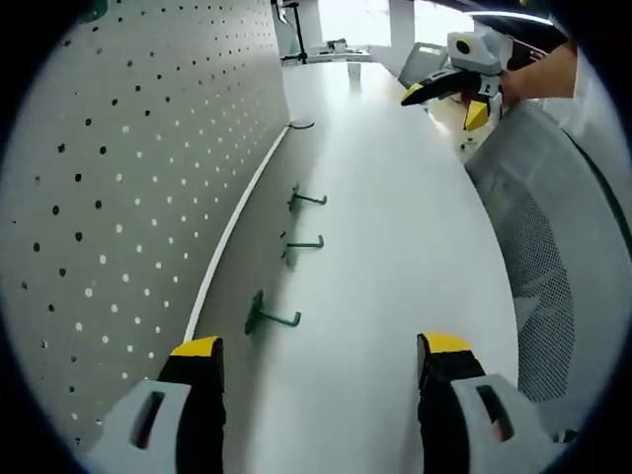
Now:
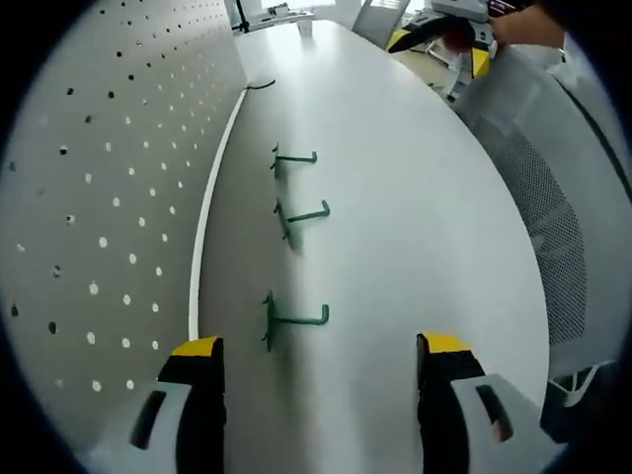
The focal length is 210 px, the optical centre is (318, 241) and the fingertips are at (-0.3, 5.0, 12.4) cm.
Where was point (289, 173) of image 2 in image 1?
[301, 209]
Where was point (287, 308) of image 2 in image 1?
[270, 308]
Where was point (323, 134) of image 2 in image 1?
[339, 180]
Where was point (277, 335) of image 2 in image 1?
[258, 326]
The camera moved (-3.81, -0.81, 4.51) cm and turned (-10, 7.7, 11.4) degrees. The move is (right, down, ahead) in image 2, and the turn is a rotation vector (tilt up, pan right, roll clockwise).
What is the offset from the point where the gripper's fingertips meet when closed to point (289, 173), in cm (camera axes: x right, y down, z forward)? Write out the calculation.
Same point in image 1: (301, 209)
Lens distortion: small
Corrected for the turn = (301, 209) rotated by (10, -7.7, -11.4) degrees = (261, 176)
Parallax in x = 261 - 289 = -28 px
Pixels from centre = 261 - 318 = -57 px
Depth = (focal length * move right - pixels from centre * move ahead) / parallax = (210 * (-3.81) - (-57) * 4.51) / (-28) = (-800.1 - (-257.07)) / (-28) = -543.03 / (-28) = 19.4 cm
Right of the camera: about -2.8 cm
Down from the camera: about -6.6 cm
Offset = (right, down, depth) - fingertips = (-2.8, -6.6, 19.4) - (-0.3, 5.0, 12.4) = (-2.5, -11.6, 7.0) cm
Would closing now pinch that exact spot? no
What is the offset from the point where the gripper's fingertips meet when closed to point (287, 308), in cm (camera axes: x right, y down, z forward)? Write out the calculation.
Same point in image 1: (270, 308)
Lens distortion: small
Corrected for the turn = (270, 308) rotated by (10, -7.7, -11.4) degrees = (253, 282)
Parallax in x = 253 - 287 = -34 px
Pixels from centre = 253 - 318 = -65 px
Depth = (focal length * move right - pixels from centre * move ahead) / parallax = (210 * (-3.81) - (-65) * 4.51) / (-34) = (-800.1 - (-293.15)) / (-34) = -506.95 / (-34) = 14.9 cm
Right of the camera: about -2.4 cm
Down from the camera: about 5.0 cm
Offset = (right, down, depth) - fingertips = (-2.4, 5.0, 14.9) - (-0.3, 5.0, 12.4) = (-2.1, 0.0, 2.5) cm
Would closing now pinch that exact spot? no
